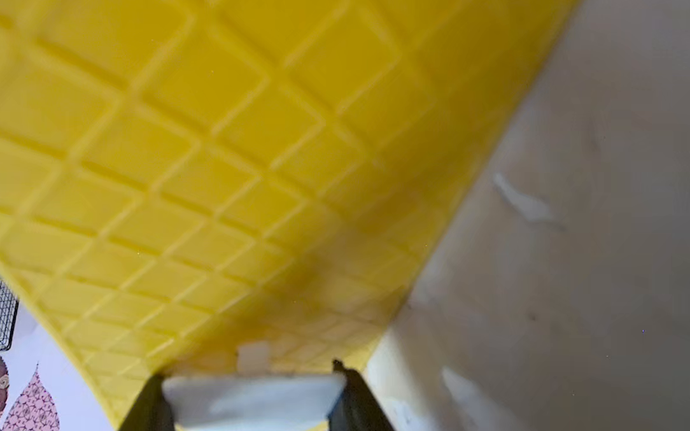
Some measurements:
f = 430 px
How far do you reckon point x=515, y=115 is from the white handle at x=253, y=403, in cm? No need to be exact.
Answer: 7
Point x=414, y=219: more than 10 centimetres from the lens or not? Return a boolean.
Answer: false
Is point x=477, y=267 nearer than 4 centimetres to the camera or not? Return a boolean.
Answer: false
Is point x=515, y=115 at a shallower depth than the white handle at x=253, y=403? Return a boolean.
Answer: true
depth from camera for point x=211, y=397
Give it in cm. No need to be exact.
Answer: 8
